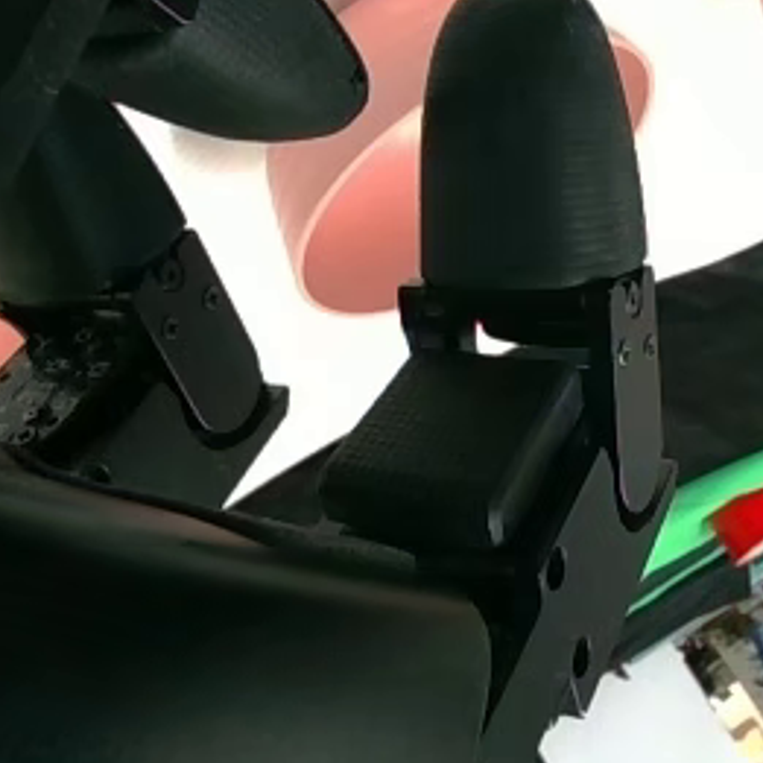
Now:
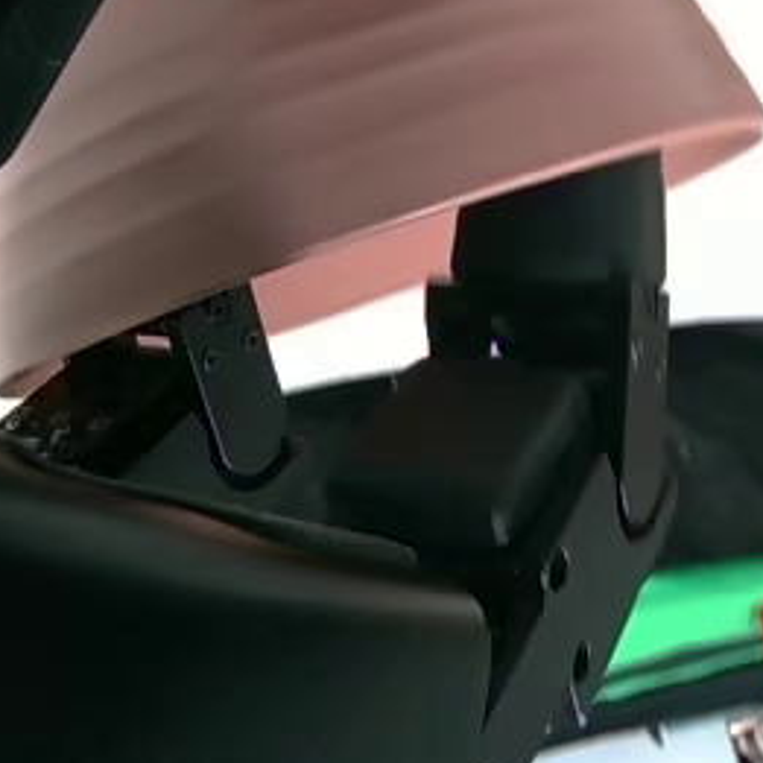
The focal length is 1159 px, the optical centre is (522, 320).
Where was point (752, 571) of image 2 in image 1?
[696, 490]
